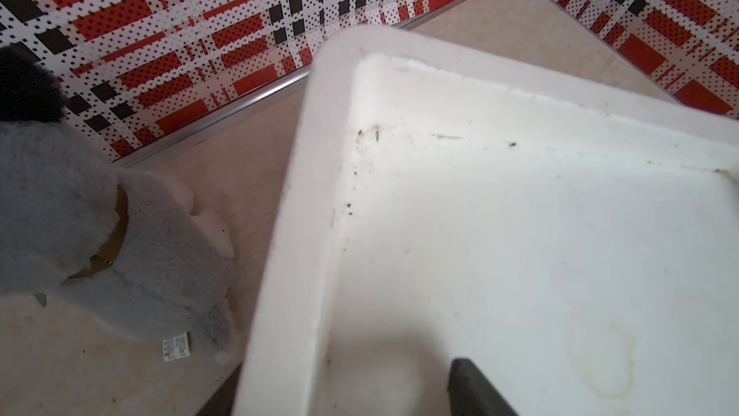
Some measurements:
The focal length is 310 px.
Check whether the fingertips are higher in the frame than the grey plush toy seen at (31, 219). no
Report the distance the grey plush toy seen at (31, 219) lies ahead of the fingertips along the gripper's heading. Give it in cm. 9.0
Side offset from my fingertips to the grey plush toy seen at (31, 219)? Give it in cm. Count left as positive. 18.4
